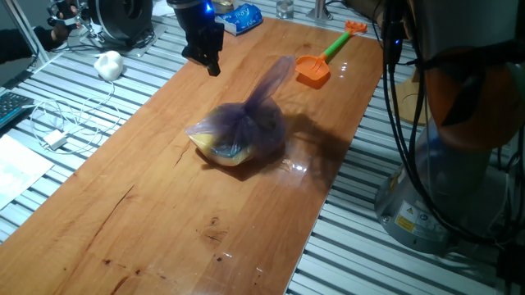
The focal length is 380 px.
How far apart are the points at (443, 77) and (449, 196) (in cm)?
25.5
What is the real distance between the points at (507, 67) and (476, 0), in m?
0.09
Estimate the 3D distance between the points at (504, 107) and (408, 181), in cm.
26.0
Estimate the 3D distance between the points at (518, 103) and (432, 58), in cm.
11.9
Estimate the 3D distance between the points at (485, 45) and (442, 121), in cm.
10.8
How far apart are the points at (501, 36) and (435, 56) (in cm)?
7.5
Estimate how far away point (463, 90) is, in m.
0.48
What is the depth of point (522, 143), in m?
0.51
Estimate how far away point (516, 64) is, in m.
0.46
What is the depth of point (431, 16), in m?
0.48
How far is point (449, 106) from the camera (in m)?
0.50
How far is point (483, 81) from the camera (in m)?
0.47
